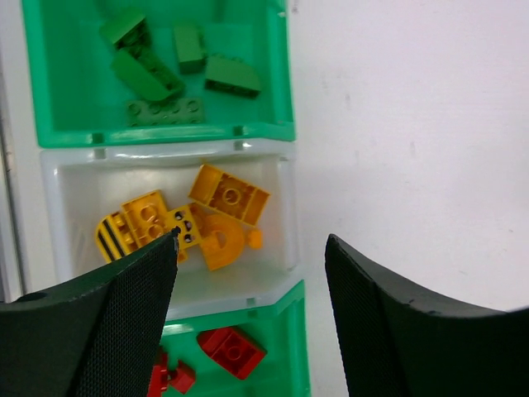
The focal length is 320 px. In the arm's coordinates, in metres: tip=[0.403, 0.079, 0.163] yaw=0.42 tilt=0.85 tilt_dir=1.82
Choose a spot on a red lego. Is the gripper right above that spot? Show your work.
Red lego: at (228, 346)
Spot straight below the gripper: (230, 216)
Error right in the image ≈ 0.000 m
Error up in the image ≈ -0.120 m
Image right, in the arm's axes = (cos(yaw), sin(yaw)) = (cos(0.42), sin(0.42)) = (0.913, 0.408)
Image up, in the arm's axes = (-sin(yaw), cos(yaw)) = (-0.408, 0.913)
Move = error right × image right + error up × image up = 0.000 × (0.913, 0.408) + (-0.120) × (-0.408, 0.913) = (0.049, -0.110) m
Target = tip + move = (0.403, 0.079) + (0.049, -0.110) = (0.452, -0.031) m
Distance to move = √(0.049² + (-0.110)²) = 0.120 m
Lined up (within 0.02 m)? 0.120 ≥ 0.02, so no
